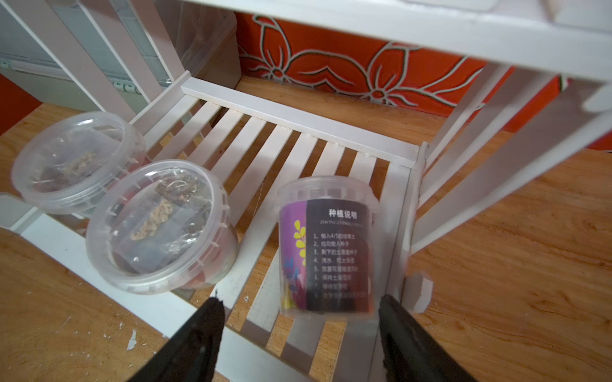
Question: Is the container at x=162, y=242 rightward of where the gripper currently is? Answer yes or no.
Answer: no

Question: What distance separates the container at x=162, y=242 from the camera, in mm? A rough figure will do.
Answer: 112 mm

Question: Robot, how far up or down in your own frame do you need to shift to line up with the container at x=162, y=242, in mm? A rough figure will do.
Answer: up 14 mm

